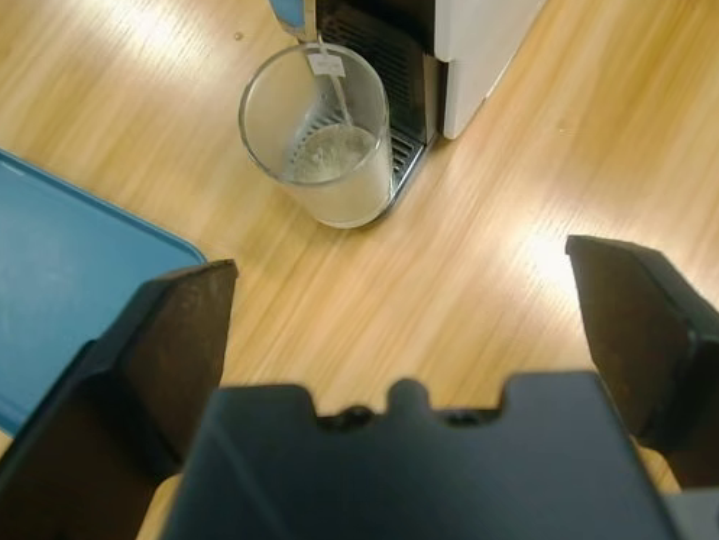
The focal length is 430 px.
Query: How far is the coffee at (330, 158) from me, looking through this camera? A rough figure will do.
Result: The camera sees the coffee at (330, 158) at a depth of 0.29 m.
Query: depth of point (62, 35)
A rough figure will do.
Result: Point (62, 35) appears at a camera distance of 0.38 m.
Query: Nearer to camera: point (424, 78), or point (569, 358)?
Result: Checking point (424, 78) against point (569, 358), the one with less depth is point (424, 78).
